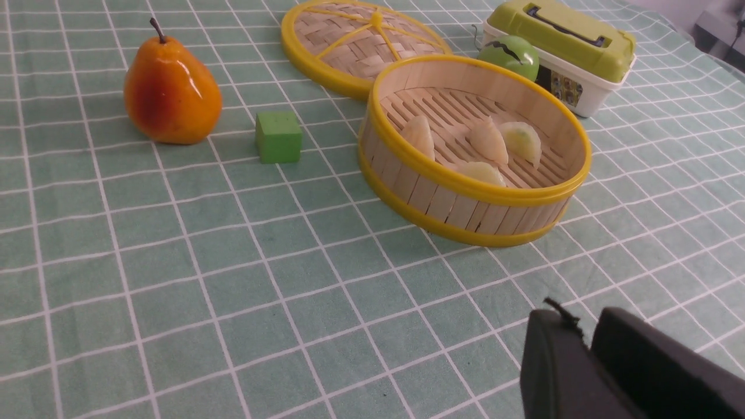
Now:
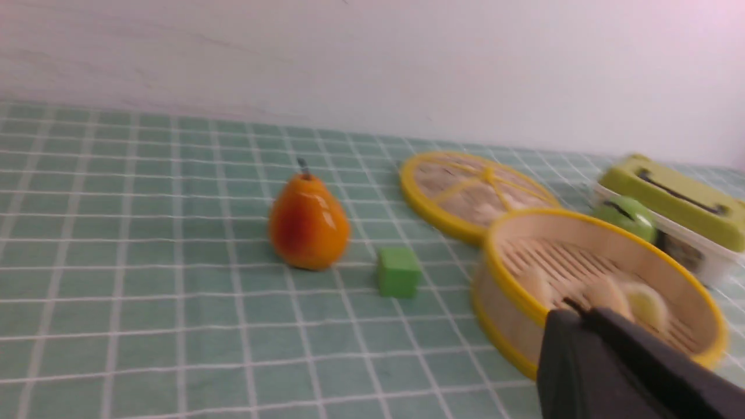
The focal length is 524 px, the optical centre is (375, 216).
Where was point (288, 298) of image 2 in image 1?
[158, 177]
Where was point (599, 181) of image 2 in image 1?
[489, 21]
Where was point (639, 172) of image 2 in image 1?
[528, 9]
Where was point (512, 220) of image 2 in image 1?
[398, 71]
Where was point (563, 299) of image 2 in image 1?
[445, 144]
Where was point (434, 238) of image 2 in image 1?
[320, 97]
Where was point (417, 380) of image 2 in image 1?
[302, 240]
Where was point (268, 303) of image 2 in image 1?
[136, 184]
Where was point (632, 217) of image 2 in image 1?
[518, 57]
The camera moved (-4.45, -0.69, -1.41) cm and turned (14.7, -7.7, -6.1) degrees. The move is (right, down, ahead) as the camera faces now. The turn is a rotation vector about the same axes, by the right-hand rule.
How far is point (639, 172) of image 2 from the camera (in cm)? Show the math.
In image 1: (528, 9)
Lens distortion: small
Corrected for the turn = (528, 9) rotated by (-14.7, 7.7, 6.1) degrees = (610, 167)
Parallax in x = 610 − 639 = -29 px
Pixels from centre = 610 − 375 = 235 px
Depth = (focal length × move right − pixels from centre × move ahead) / parallax = (524 × (-4.45) − 235 × (-1.41)) / (-29) = (-2331.8 − (-331.35)) / (-29) = -2000.45 / (-29) = 69.0 cm
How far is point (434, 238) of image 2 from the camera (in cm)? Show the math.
In image 1: (320, 97)
Lens distortion: small
Corrected for the turn = (320, 97) rotated by (-14.7, 7.7, 6.1) degrees = (397, 232)
Parallax in x = 397 − 434 = -37 px
Pixels from centre = 397 − 375 = 22 px
Depth = (focal length × move right − pixels from centre × move ahead) / parallax = (524 × (-4.45) − 22 × (-1.41)) / (-37) = (-2331.8 − (-31.02)) / (-37) = -2300.78 / (-37) = 62.2 cm
